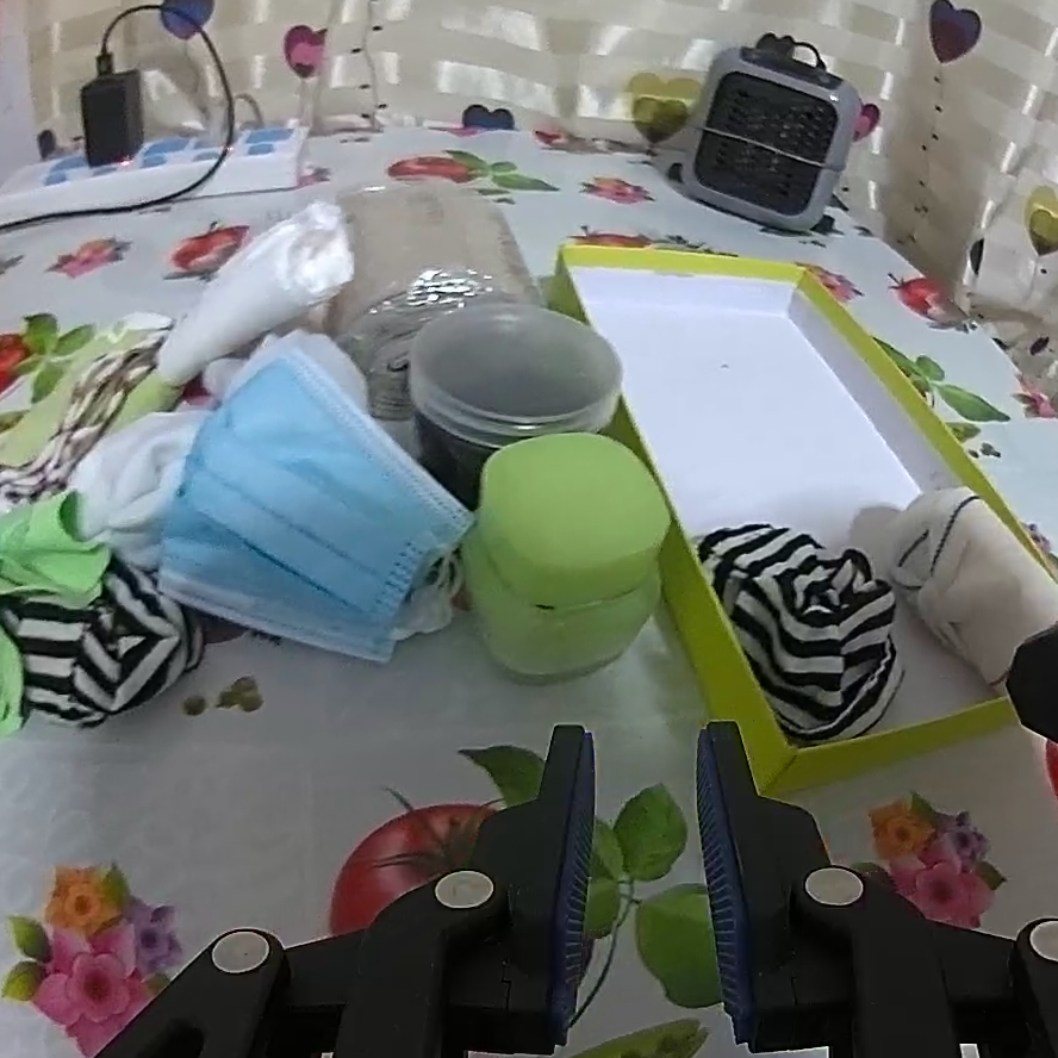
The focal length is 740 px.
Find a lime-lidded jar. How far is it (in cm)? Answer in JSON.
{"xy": [570, 559], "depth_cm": 18.4}
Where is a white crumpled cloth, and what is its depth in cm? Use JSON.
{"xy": [136, 489], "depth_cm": 18.9}
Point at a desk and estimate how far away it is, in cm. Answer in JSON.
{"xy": [284, 797], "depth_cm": 18.0}
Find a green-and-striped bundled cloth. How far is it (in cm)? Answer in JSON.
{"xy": [45, 630], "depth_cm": 16.0}
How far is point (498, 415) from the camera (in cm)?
21.3
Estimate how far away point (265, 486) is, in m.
0.19
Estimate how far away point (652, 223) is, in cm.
48.4
